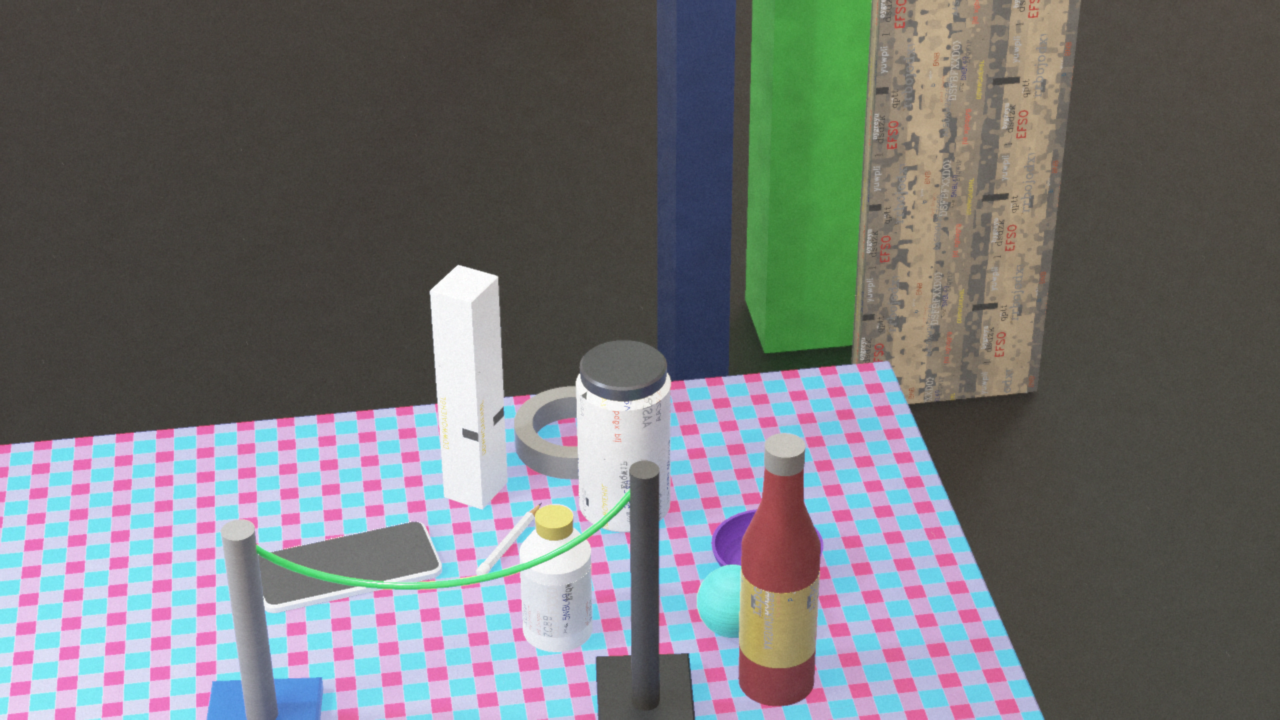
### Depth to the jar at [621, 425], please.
Roughly 1.91 m.

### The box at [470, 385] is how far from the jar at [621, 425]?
Just about 0.13 m.

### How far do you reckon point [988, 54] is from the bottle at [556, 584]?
Straight line: 1.65 m.

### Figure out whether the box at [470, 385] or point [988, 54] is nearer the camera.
The box at [470, 385] is closest.

